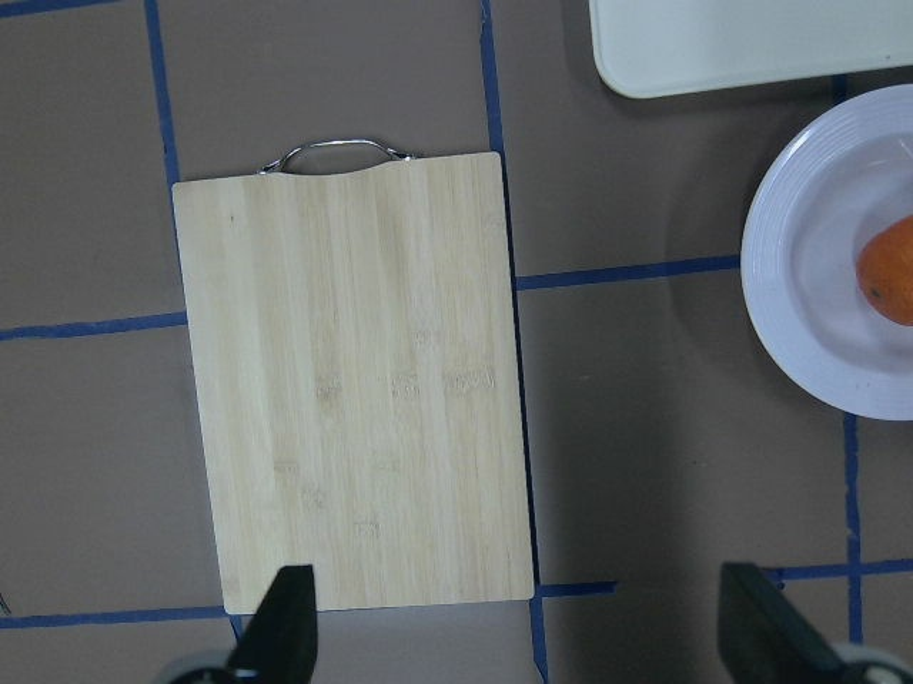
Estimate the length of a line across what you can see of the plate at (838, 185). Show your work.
True span: about 19.3 cm
Opposite edges: (827, 111), (827, 402)
Apparent span = 402 - 111 = 291 px
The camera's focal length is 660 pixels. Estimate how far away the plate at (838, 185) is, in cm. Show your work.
Distance from the camera = focal length * true span / apparent span = 660 * 19.3 / 291 = 43.8 cm
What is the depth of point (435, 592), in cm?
49.9
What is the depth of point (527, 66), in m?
0.468
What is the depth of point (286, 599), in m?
0.131
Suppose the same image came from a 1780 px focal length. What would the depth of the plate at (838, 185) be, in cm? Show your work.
Distance from the camera = focal length * true span / apparent span = 1780 * 19.3 / 291 = 118.1 cm
